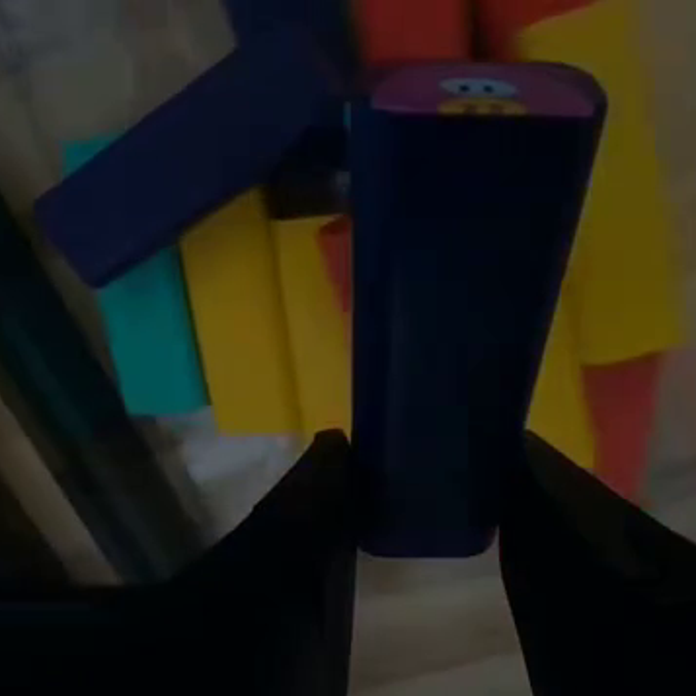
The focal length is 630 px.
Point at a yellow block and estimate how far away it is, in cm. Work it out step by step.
Location: (225, 246)
Edge pixels: (196, 326), (282, 310)
Size in the image = √((282 - 196)² + (326 - 310)²) = 87 px
Real size ≈ 2.4 cm
Distance from the camera = focal length · real size / size in the image = 630 · 2.4 / 87 = 17.4 cm
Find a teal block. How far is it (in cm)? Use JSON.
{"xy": [143, 301], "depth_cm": 16.8}
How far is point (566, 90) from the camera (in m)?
0.064
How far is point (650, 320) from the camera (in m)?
0.147
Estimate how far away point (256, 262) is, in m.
0.161
